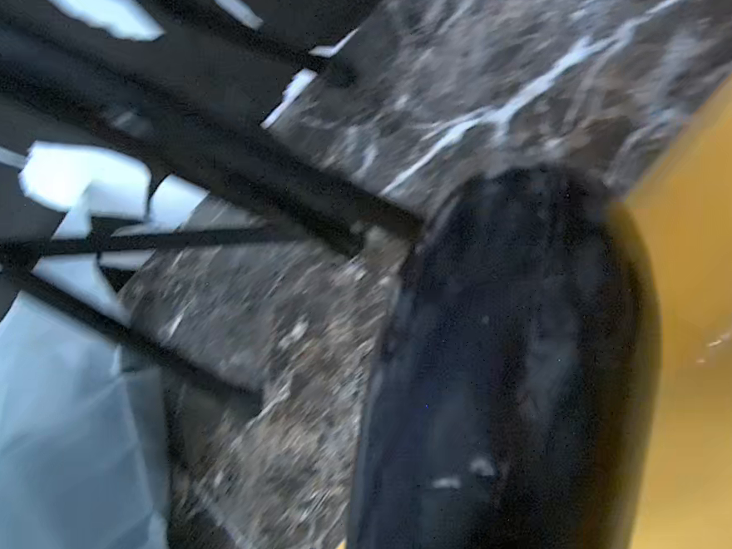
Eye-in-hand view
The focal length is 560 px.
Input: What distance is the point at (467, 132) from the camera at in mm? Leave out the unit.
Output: 302
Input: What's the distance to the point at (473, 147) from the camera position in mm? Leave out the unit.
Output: 295
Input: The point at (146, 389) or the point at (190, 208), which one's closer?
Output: point at (146, 389)
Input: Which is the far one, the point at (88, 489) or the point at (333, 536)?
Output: point at (88, 489)
